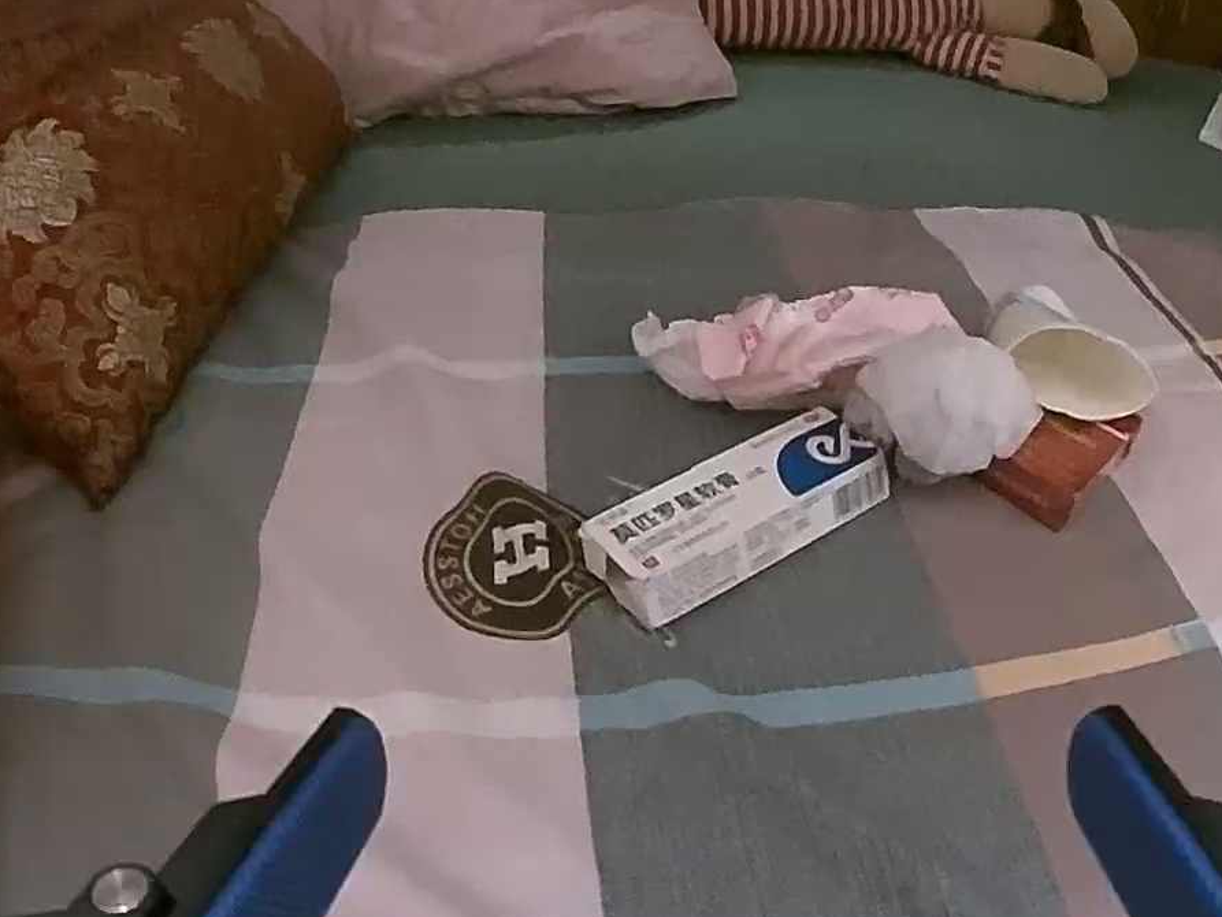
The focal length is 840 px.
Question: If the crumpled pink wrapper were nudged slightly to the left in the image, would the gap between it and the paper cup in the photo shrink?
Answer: no

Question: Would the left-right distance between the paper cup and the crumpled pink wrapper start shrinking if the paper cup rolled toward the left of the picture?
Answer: yes

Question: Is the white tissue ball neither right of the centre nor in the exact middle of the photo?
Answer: no

